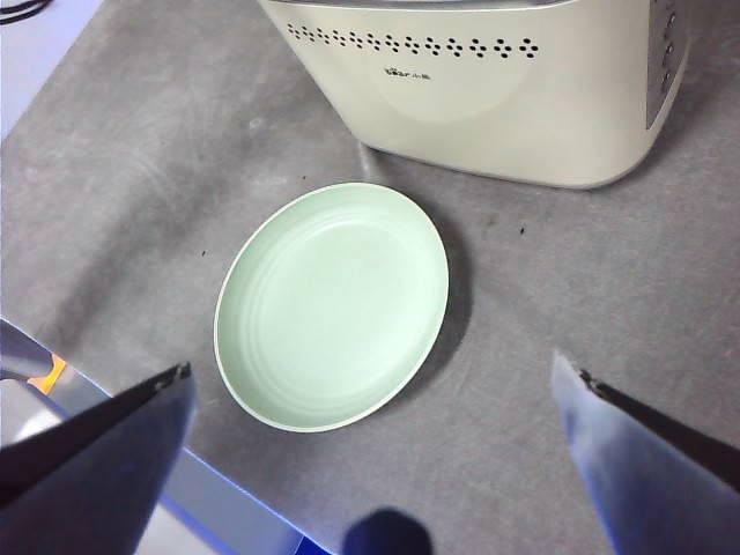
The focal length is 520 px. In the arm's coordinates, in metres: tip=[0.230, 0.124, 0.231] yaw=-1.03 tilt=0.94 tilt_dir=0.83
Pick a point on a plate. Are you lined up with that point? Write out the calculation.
Plate: pixel (332, 303)
Spot straight below the gripper: (509, 489)
Error right in the picture: about -0.119 m
Error up in the picture: about 0.139 m
Picture right, in the arm's axes = (cos(yaw), sin(yaw)) = (cos(-1.03), sin(-1.03)) = (0.515, -0.857)
Picture up, in the arm's axes = (-sin(yaw), cos(yaw)) = (0.857, 0.515)
Move = error right * picture right + error up * picture up = -0.119 * (0.515, -0.857) + 0.139 * (0.857, 0.515) = (0.058, 0.174) m
Goal = tip + move = (0.230, 0.124) + (0.058, 0.174) = (0.288, 0.298) m
Length of the move = sqrt(0.058^2 + 0.174^2) = 0.183 m
Lined up (within 0.02 m)? 0.183 >= 0.02, so no
